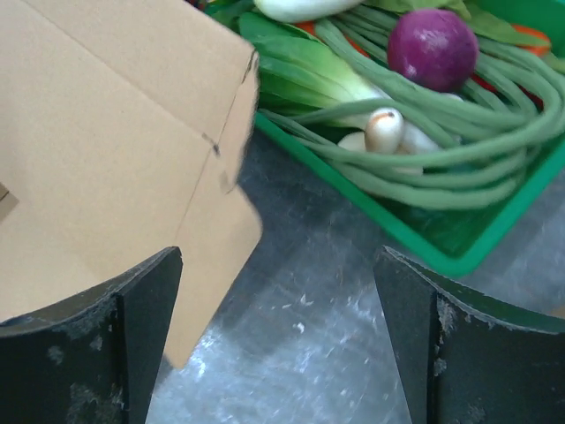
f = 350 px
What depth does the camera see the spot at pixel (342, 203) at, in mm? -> 342 mm.
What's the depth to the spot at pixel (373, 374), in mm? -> 290 mm.
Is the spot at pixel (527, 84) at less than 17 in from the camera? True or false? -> True.
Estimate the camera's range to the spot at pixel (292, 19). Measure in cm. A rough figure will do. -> 33 cm.
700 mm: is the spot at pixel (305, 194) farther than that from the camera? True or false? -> False.
